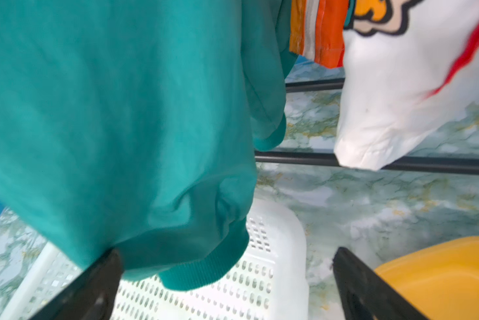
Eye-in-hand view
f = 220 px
> How much reach is still needed along the approach axis to get level with the yellow tray near (460, 279)?
a: 4.1 cm
b: 7.9 cm
b
> How far above or below the gripper's pointing line is the teal jacket near (93, 67) in the wrist camera image?
a: up 7.7 cm
b: down 7.7 cm
a
> How far away does the teal jacket near (93, 67) sit from the point where this was shot?
a: 11.3 cm
b: 5.9 cm
b
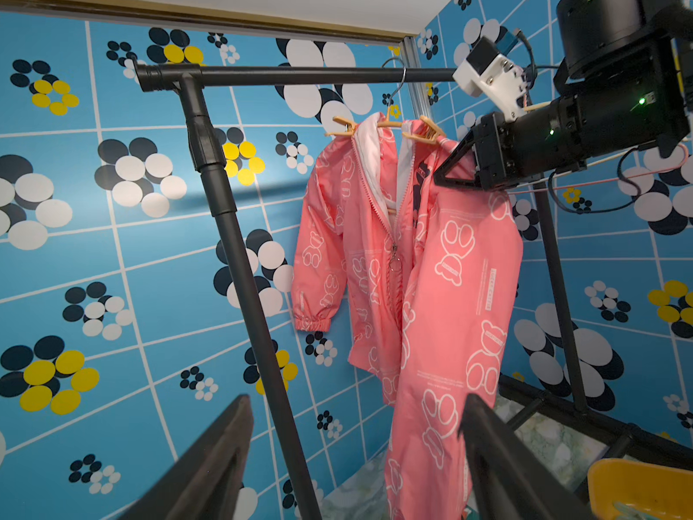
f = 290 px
> How much reach is still needed along the approach axis to get level with the pink jacket near (428, 266)?
a: 22.0 cm
b: 4.9 cm
c: 46.4 cm
d: 10.4 cm
a
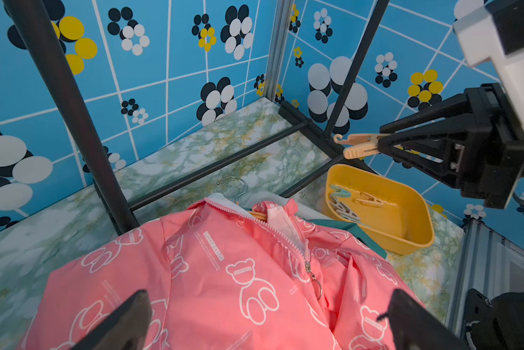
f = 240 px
> How much reach is still needed along the approach axis to get level with the pink fabric near (244, 333)?
a: 4.5 cm
b: 13.0 cm
c: 7.7 cm
c
